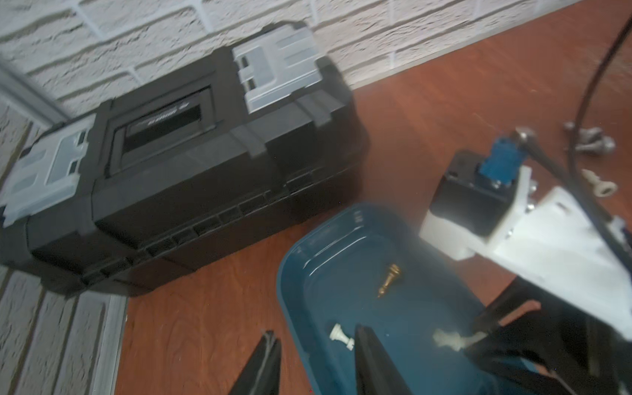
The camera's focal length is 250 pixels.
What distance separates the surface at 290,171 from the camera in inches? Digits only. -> 11.1
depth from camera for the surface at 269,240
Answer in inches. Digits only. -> 15.2
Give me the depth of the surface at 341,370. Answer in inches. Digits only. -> 11.0
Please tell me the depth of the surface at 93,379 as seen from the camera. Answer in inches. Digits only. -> 15.4
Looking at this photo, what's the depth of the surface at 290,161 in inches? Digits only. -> 10.7
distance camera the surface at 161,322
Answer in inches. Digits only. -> 14.6
